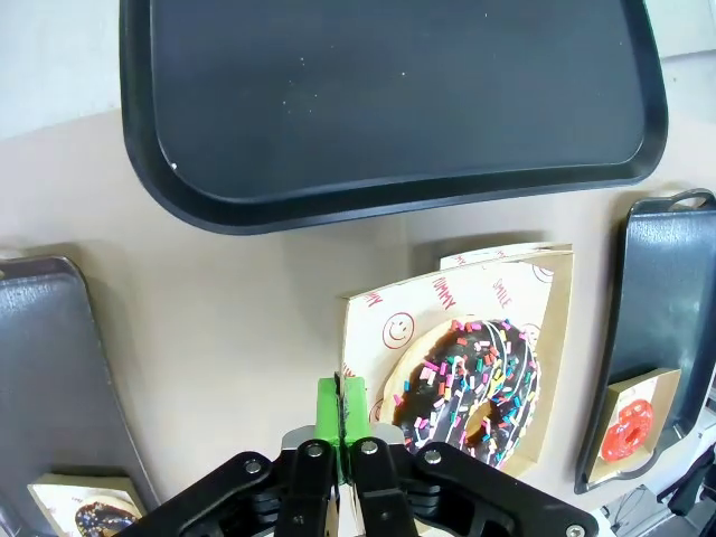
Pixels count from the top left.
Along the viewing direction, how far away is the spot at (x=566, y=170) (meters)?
0.233

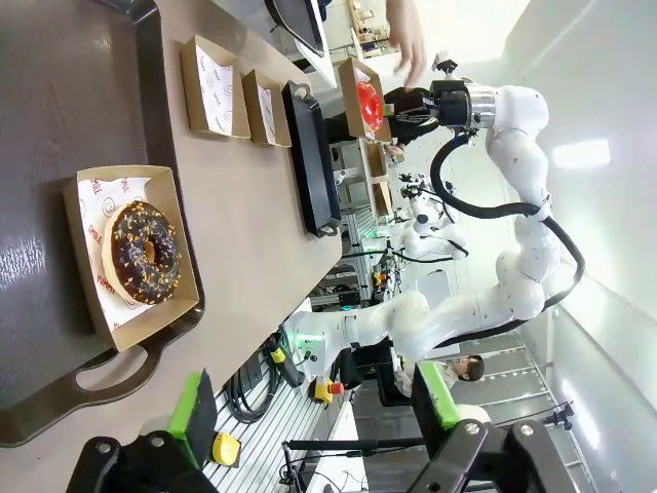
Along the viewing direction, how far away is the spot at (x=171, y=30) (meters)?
0.415

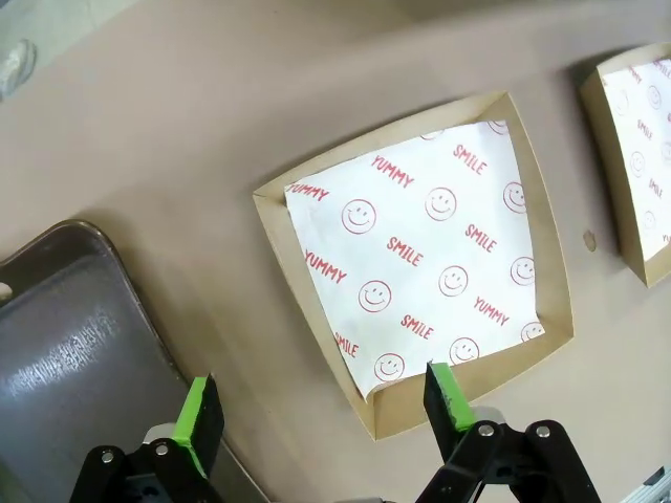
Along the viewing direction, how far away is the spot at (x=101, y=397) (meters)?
0.199

